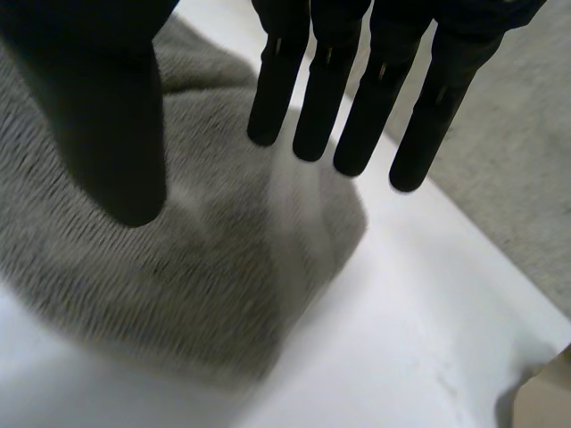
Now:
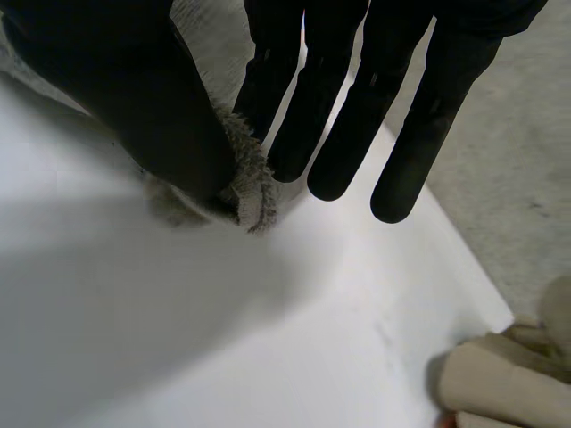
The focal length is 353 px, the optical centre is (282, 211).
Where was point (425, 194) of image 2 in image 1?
[455, 215]
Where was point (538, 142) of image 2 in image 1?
[560, 147]
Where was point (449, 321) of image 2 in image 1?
[507, 351]
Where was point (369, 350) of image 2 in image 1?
[437, 406]
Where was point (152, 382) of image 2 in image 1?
out of view
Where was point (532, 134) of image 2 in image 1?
[552, 140]
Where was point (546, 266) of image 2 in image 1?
out of view
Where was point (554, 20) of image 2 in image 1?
[551, 30]
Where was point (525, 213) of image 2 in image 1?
[561, 219]
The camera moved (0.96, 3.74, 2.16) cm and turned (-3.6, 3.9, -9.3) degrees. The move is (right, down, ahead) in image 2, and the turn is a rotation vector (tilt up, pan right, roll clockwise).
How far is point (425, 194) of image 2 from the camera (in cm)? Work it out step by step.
Same point in image 1: (455, 215)
Lens distortion: small
With the camera's turn undone = (455, 215) rotated by (3.6, -3.9, 9.3) degrees = (425, 218)
Shift in y = 218 − 194 = 24 px
Pixels from centre = 218 − 211 = 7 px
Depth = (focal length × move down − pixels from centre × move ahead) ÷ shift = (353 × 3.74 − 7 × 2.16) ÷ 24 = (1320.22 − 15.12) ÷ 24 = 1305.1 ÷ 24 = 54.4 cm
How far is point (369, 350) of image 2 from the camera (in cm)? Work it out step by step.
Same point in image 1: (437, 406)
Lens distortion: small
With the camera's turn undone = (437, 406) rotated by (3.6, -3.9, 9.3) degrees = (375, 393)
Shift in y = 393 − 350 = 43 px
Pixels from centre = 393 − 211 = 182 px
Depth = (focal length × move down − pixels from centre × move ahead) ÷ shift = (353 × 3.74 − 182 × 2.16) ÷ 43 = (1320.22 − 393.12) ÷ 43 = 927.1 ÷ 43 = 21.6 cm
